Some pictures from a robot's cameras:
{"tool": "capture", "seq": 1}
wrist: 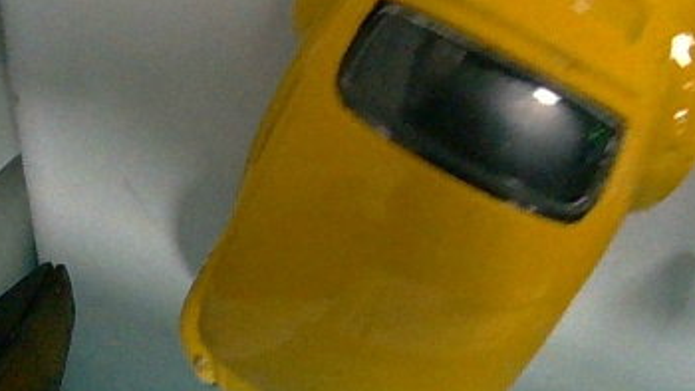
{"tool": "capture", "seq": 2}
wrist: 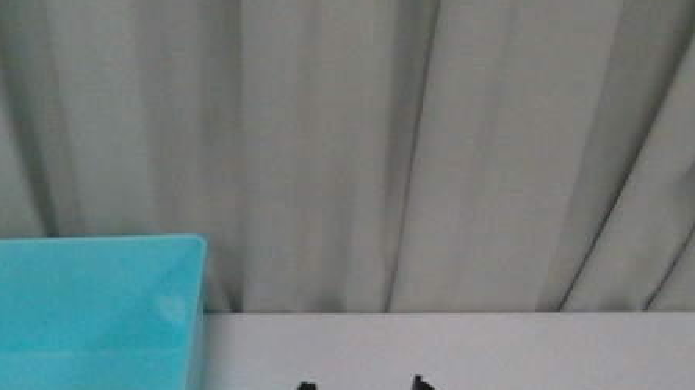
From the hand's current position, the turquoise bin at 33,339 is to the left.
